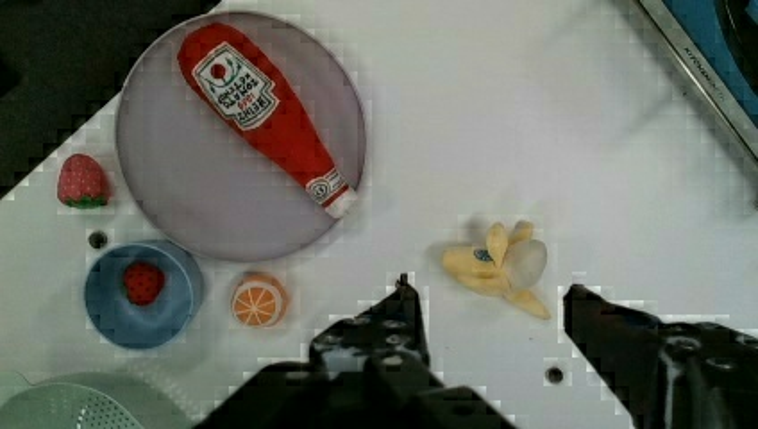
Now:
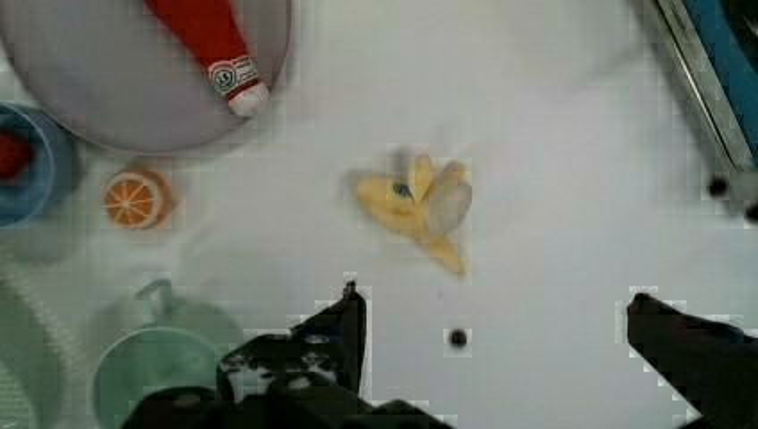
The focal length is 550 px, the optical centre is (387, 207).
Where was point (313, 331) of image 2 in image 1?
on the gripper
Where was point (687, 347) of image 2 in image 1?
on the gripper
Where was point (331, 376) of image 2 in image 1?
on the gripper
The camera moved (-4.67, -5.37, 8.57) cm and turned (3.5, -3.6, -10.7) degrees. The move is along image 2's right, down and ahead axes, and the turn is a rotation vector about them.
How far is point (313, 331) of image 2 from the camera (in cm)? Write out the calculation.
Same point in image 1: it moves with the camera, so can't triangulate
Depth by eye ≈ 12.6 cm
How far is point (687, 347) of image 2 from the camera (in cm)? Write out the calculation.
Same point in image 1: it moves with the camera, so can't triangulate
Depth by eye ≈ 13.6 cm
